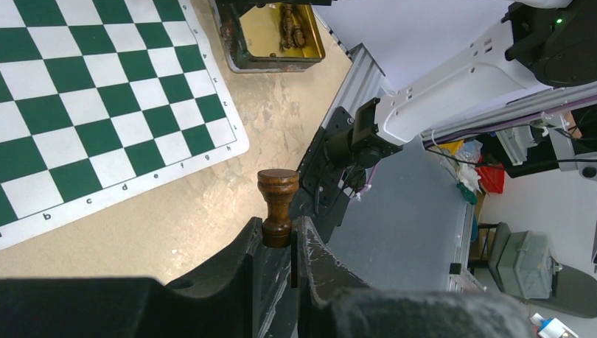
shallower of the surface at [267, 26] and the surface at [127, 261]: the surface at [127, 261]
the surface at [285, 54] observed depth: 571 millimeters
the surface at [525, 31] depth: 296 millimeters
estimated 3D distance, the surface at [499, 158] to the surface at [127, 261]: 1407 millimeters
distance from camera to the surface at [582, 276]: 1878 millimeters
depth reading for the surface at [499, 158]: 1303 millimeters
